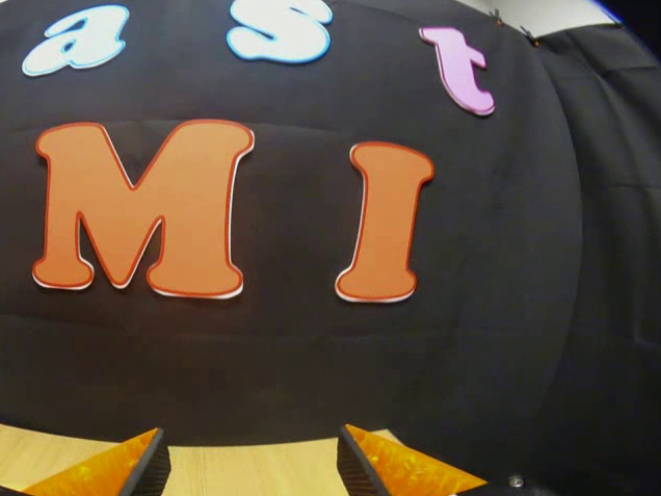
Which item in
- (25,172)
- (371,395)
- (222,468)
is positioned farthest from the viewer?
(371,395)

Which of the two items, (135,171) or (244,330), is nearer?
(135,171)

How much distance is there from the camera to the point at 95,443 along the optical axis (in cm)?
41.5

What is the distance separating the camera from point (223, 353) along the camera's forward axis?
0.502m

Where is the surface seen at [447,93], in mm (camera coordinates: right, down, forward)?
(292, -402, 659)

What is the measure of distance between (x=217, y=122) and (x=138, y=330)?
40.1cm

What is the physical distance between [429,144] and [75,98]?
0.660m

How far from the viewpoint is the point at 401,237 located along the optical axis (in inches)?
23.27

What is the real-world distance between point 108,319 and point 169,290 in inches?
4.79

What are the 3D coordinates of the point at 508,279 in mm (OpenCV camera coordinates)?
(440, 68, 725)

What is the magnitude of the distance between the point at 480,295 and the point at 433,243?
0.648 ft

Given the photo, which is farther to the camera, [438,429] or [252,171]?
[438,429]

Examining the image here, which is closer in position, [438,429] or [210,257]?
[210,257]

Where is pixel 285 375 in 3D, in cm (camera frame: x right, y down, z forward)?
(-7.2, 25.5, 54.5)

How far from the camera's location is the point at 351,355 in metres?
0.585

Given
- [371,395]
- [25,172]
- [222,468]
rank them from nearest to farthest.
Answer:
1. [25,172]
2. [222,468]
3. [371,395]

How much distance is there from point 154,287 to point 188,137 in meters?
0.272

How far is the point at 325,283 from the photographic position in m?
0.551

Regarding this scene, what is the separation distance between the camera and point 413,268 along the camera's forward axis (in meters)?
0.612

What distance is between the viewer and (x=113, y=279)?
0.428m

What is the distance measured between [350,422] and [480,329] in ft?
1.234

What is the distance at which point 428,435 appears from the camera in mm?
661

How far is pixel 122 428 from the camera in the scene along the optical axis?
44.3 cm
